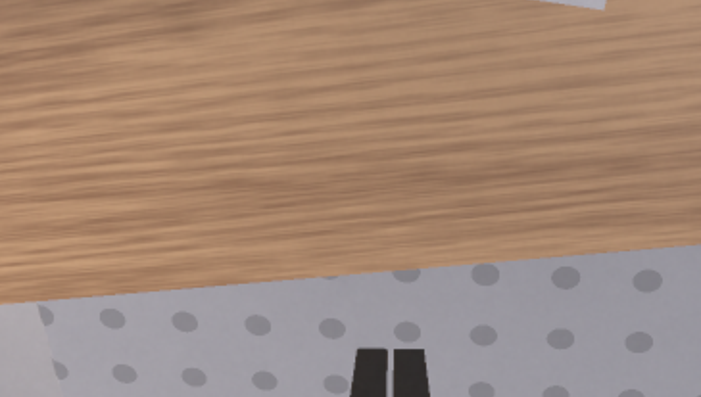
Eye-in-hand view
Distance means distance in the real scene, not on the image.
- How far is pixel [0, 334] to pixel [542, 25]? Round it.
- 115 centimetres
- What's the camera depth reading for pixel [446, 219]? Round it.
- 27 centimetres
- Between pixel [555, 79] and pixel [0, 334], how much farther out is the latter? Round it.
- 100 centimetres
- More than 10 centimetres between the camera and pixel [542, 25]? (yes/no)
- yes
- Pixel [446, 219] from pixel [555, 79], distance? Round it.
- 6 centimetres
- Checking: how far is pixel [544, 148] from my camera right now? Round it.
- 25 centimetres
